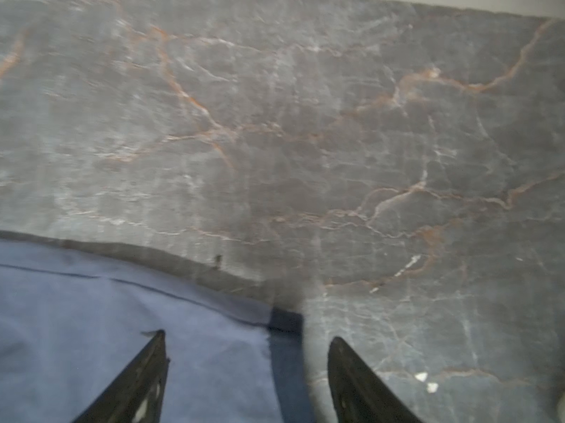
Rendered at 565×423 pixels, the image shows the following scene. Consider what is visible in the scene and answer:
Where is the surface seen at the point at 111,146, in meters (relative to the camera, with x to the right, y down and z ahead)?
(-0.110, -0.039, 0.138)

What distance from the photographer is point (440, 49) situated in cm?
16.1

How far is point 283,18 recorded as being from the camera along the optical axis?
0.508 ft

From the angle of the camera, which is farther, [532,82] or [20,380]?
[532,82]

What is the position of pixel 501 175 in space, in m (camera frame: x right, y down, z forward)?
(0.125, -0.020, 0.157)

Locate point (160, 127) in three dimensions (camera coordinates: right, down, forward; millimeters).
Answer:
(-78, -50, 142)

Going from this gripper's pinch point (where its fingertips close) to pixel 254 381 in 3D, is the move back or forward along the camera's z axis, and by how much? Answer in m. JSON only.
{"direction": "forward", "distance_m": 0.041}

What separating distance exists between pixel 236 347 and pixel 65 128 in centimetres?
16.9

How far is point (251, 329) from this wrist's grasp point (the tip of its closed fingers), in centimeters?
4.5

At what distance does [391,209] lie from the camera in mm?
150

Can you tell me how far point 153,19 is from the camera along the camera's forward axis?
147mm

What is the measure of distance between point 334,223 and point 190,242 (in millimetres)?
87

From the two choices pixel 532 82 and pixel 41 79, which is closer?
pixel 41 79

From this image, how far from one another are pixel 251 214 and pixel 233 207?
0.012 m

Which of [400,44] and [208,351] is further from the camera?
[400,44]

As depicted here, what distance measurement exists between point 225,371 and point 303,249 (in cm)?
8.0

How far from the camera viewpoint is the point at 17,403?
0.391 ft

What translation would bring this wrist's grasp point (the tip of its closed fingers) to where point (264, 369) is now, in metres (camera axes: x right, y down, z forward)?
(0.003, 0.034, 0.042)

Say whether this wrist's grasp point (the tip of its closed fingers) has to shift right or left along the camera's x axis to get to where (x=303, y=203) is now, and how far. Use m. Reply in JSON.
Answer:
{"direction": "right", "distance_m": 0.026}

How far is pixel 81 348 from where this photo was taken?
126 mm

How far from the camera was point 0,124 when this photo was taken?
0.435 feet

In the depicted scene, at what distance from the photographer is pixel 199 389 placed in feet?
0.429

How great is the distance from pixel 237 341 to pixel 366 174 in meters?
0.119

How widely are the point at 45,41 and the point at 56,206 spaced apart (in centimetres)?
10.8

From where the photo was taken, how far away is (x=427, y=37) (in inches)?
6.35
